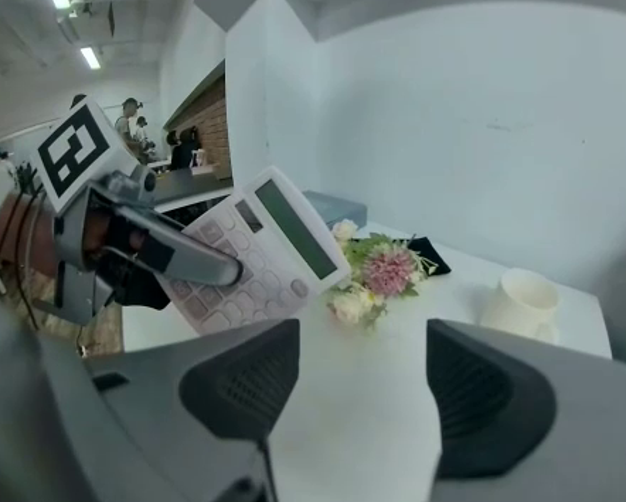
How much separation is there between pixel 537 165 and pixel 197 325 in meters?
0.572

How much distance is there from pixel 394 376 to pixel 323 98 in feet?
2.483

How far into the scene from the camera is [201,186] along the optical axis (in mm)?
1263

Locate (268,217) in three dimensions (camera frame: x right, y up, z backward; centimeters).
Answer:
(-3.6, 2.6, -17.0)

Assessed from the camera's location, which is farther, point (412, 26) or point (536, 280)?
point (412, 26)

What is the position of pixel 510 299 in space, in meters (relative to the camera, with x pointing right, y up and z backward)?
(0.214, -0.066, -0.176)

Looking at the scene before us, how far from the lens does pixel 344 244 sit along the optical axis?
0.309m

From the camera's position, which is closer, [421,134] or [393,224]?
[421,134]

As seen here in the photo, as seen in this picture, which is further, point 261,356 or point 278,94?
point 278,94

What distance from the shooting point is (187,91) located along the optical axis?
61.85 inches

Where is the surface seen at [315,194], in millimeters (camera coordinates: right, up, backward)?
(3, 173, -652)

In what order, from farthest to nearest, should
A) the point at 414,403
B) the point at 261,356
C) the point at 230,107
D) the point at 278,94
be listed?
1. the point at 230,107
2. the point at 278,94
3. the point at 414,403
4. the point at 261,356

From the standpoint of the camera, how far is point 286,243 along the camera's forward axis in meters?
0.172

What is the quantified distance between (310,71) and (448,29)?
0.462 meters

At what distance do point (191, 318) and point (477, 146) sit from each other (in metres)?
0.541

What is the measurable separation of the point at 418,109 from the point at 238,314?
534 millimetres

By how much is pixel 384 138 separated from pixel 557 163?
1.379 feet

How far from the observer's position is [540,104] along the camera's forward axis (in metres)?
0.189

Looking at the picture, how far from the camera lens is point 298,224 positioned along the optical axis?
17.0 centimetres

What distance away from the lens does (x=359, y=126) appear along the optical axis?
21.36 inches

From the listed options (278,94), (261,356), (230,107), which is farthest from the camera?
(230,107)

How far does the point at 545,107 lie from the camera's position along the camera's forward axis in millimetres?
183

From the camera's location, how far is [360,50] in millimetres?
427
